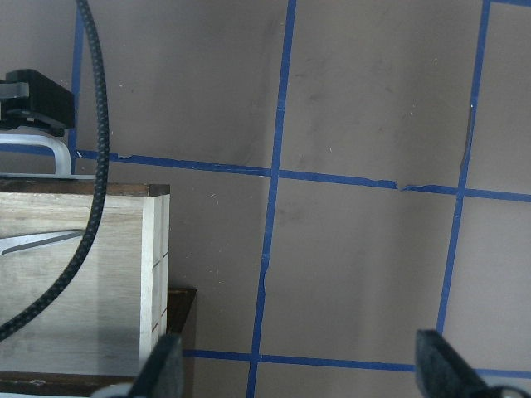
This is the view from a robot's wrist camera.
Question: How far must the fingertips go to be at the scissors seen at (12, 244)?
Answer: 12.0 in

